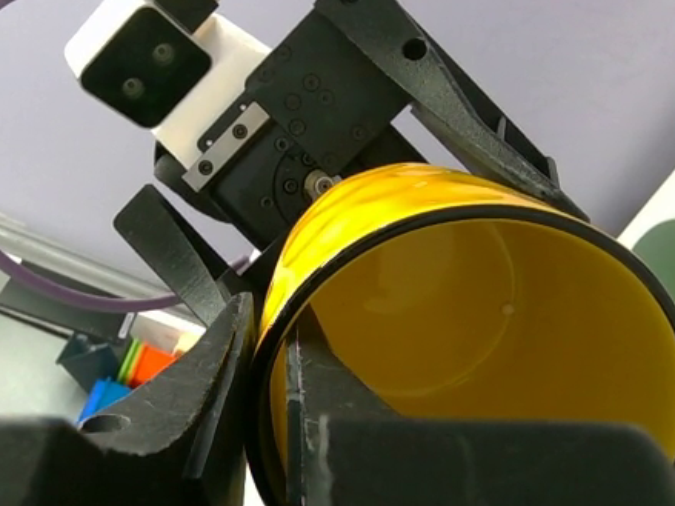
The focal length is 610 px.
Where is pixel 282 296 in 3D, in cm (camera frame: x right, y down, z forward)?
(-1.2, 0.9, 12.5)

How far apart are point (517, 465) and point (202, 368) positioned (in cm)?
6.9

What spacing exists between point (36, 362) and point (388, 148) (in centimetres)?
284.1

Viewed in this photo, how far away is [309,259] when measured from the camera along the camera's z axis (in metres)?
0.131

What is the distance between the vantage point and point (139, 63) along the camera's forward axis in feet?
0.715

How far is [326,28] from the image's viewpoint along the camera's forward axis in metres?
0.212

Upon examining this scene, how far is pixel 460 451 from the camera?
0.110ft

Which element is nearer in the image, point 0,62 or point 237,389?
point 237,389

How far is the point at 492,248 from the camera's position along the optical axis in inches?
7.65

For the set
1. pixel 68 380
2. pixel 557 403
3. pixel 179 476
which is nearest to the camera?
pixel 179 476

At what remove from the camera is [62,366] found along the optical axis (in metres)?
2.624

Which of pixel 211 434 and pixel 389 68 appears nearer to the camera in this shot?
pixel 211 434

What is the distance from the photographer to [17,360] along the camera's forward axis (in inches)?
103.26

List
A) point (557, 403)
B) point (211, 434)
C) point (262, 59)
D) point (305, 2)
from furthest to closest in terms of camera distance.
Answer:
point (305, 2) > point (262, 59) > point (557, 403) > point (211, 434)

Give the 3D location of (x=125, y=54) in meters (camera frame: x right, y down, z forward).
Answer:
(-0.078, -0.072, 0.213)

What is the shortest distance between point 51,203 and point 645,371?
2.584 feet

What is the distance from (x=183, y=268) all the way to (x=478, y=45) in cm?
57.4

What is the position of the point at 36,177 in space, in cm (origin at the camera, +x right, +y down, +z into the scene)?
(-39.8, -9.9, 76.5)

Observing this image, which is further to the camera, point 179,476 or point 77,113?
point 77,113

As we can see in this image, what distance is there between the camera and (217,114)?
23.7cm

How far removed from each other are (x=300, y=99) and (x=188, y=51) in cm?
4.8

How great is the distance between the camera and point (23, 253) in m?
0.776

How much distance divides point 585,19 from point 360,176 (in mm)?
605
